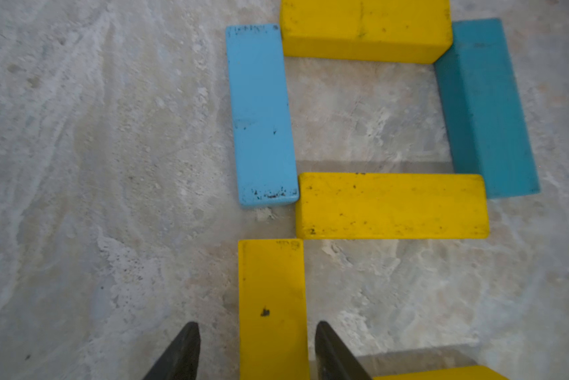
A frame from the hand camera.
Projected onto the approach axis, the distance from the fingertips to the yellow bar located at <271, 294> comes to 1.0 cm.
